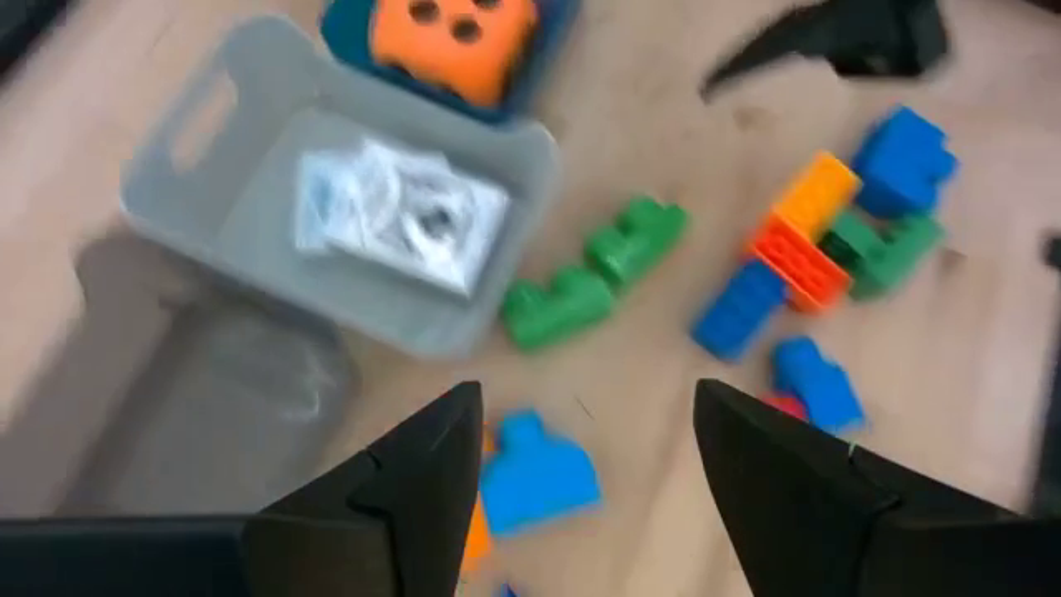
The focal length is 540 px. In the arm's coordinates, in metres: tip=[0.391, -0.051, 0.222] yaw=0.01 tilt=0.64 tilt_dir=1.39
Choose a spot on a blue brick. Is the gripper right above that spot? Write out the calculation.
Blue brick: at (539, 473)
Spot straight below the gripper: (503, 437)
Gap right in the image ≈ 0.019 m
Gap up in the image ≈ -0.019 m
Image right, in the arm's axes = (cos(yaw), sin(yaw)) = (cos(0.01), sin(0.01)) = (1.000, 0.010)
Image up, in the arm's axes = (-sin(yaw), cos(yaw)) = (-0.010, 1.000)
Move = gap right × image right + gap up × image up = 0.019 × (1.000, 0.010) + (-0.019) × (-0.010, 1.000) = (0.019, -0.019) m
Target = tip + move = (0.391, -0.051) + (0.019, -0.019) = (0.410, -0.070) m
Length of the move = √(0.019² + (-0.019)²) = 0.027 m
Lined up (within 0.02 m)? 0.027 ≥ 0.02, so no
